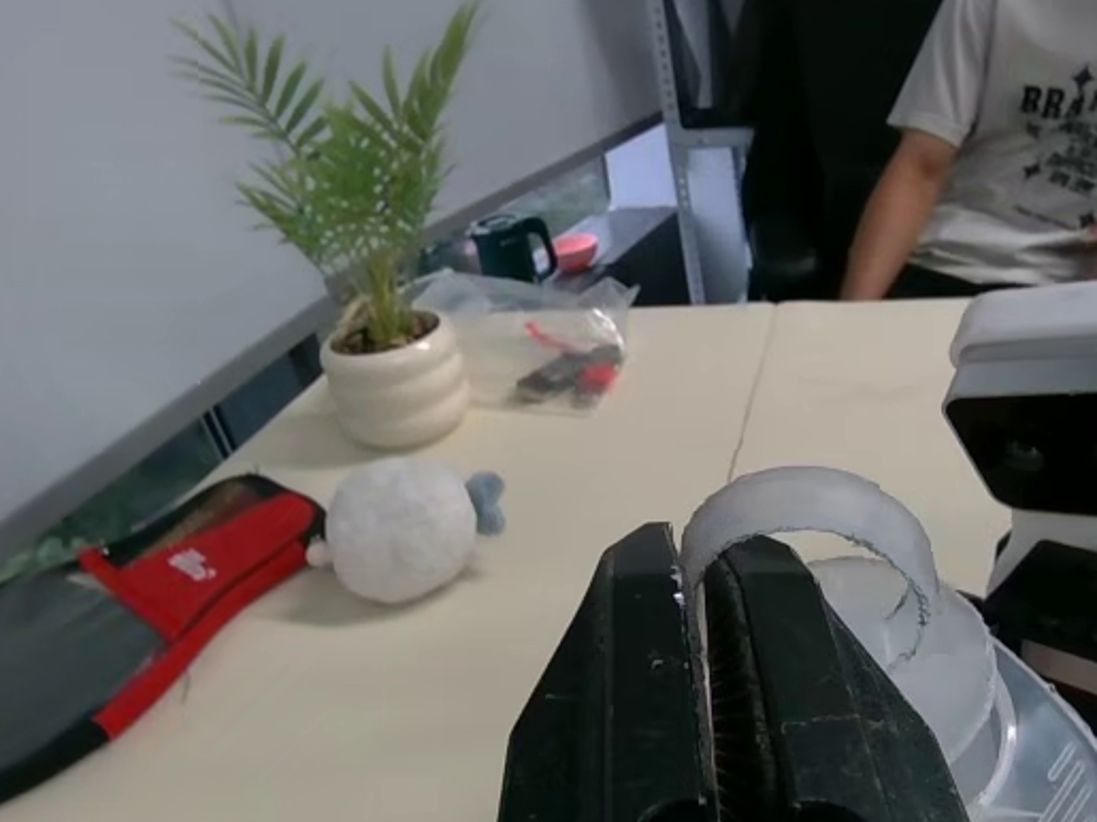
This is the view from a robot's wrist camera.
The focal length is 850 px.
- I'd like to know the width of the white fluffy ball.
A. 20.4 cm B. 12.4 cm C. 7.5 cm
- C
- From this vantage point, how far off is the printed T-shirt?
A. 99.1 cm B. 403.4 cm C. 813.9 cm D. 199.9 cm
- A
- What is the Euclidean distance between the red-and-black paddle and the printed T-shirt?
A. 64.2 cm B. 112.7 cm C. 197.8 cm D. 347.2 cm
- B
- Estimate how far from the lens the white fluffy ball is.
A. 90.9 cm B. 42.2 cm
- B
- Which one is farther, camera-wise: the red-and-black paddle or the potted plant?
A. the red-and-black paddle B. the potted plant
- B
